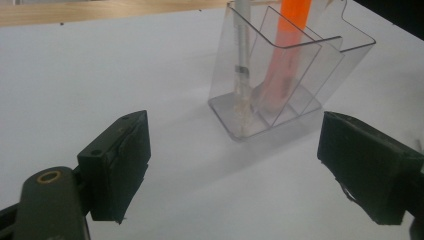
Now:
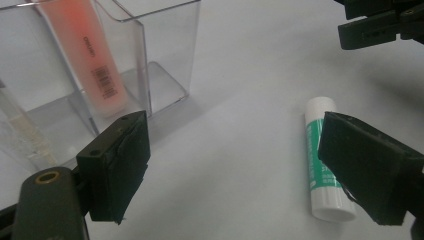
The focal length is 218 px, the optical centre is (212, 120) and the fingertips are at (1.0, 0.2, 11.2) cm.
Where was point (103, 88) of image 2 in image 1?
[283, 91]
